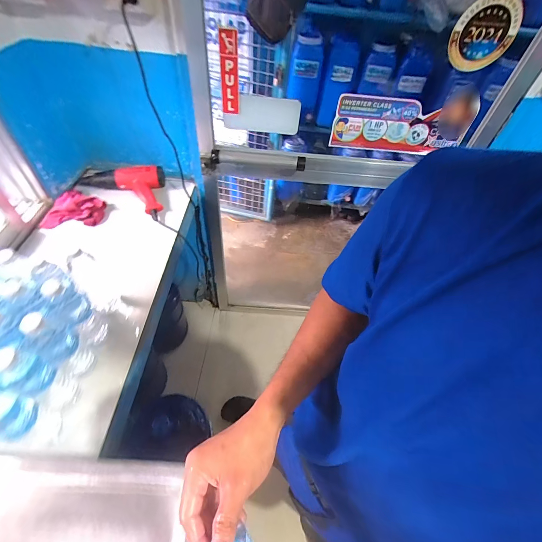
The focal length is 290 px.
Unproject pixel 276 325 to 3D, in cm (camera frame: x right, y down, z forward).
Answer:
(3.1, 33.1, 174.6)

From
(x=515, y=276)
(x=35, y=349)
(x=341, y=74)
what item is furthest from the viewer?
(x=341, y=74)

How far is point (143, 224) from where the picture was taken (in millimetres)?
948

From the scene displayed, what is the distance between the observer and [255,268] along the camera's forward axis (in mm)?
2073

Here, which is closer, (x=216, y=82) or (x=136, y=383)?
(x=136, y=383)

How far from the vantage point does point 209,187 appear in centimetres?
111.0

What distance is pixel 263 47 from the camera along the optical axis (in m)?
1.797

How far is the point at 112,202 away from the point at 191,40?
0.542m

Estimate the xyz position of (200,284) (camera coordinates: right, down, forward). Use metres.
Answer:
(-0.401, 0.075, 1.638)

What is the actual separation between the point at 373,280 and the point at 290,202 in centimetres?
240.2

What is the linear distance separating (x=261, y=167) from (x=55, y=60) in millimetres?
638

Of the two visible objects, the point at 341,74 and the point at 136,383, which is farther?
the point at 341,74

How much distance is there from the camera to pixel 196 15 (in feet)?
2.377

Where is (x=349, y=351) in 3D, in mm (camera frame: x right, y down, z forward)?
(82, 84, 303)

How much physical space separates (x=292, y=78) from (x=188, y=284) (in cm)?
171.8

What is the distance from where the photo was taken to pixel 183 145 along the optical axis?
39.70 inches

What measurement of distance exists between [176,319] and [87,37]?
46.80 inches

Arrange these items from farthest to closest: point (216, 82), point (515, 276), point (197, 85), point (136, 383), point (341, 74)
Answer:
1. point (341, 74)
2. point (216, 82)
3. point (197, 85)
4. point (136, 383)
5. point (515, 276)

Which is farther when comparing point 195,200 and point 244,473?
point 195,200

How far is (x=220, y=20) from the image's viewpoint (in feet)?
5.551

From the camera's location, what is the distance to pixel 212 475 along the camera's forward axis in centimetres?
29.0

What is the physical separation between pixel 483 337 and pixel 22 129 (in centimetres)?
112.2

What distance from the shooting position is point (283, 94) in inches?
88.53
